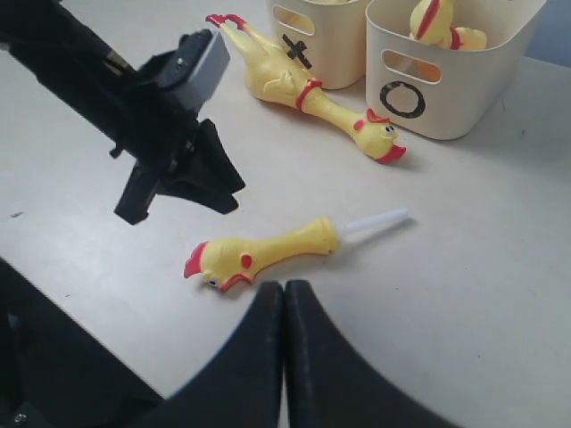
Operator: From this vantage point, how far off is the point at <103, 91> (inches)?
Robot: ~11 inches.
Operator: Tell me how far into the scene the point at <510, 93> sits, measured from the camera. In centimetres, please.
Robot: ~65 centimetres.
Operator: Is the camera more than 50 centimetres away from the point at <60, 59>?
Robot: No.
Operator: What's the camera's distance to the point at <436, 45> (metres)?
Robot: ~0.49 metres.
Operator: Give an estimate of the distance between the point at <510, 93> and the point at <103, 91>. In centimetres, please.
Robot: ~58 centimetres.
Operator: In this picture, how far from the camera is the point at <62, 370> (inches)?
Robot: ~43 inches.
